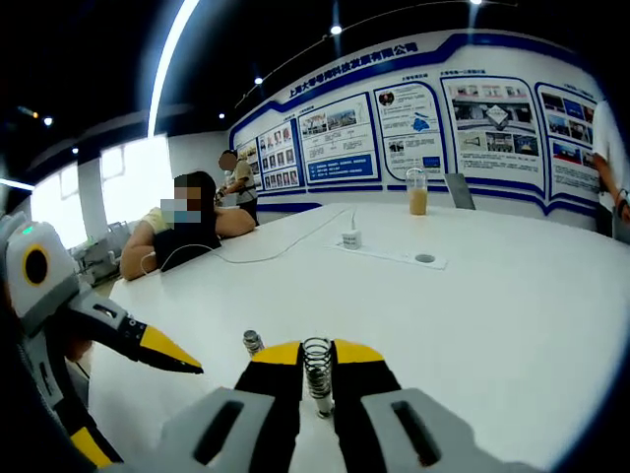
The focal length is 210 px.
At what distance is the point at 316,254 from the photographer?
1.536ft

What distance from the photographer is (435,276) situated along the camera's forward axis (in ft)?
0.986

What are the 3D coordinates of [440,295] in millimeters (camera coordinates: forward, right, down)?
(251, 173, 73)

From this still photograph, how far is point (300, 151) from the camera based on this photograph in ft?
9.350

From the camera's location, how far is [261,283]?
36.7 cm

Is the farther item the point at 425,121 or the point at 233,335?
the point at 425,121

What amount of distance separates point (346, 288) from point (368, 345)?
12.5cm

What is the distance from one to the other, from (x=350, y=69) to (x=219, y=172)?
3727 mm

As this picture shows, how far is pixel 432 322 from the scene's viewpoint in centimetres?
20.6

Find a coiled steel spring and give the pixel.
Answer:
[317,363]

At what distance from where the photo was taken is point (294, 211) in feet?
11.342

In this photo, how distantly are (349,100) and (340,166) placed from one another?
0.872 metres

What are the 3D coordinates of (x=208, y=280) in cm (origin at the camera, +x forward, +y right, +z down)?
(40.2, -24.1, 8.0)

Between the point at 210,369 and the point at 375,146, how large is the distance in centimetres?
237.2

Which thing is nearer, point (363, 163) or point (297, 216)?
point (297, 216)

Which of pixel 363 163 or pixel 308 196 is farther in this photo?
pixel 308 196

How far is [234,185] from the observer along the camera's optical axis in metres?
2.284

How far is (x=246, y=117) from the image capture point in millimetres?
3499
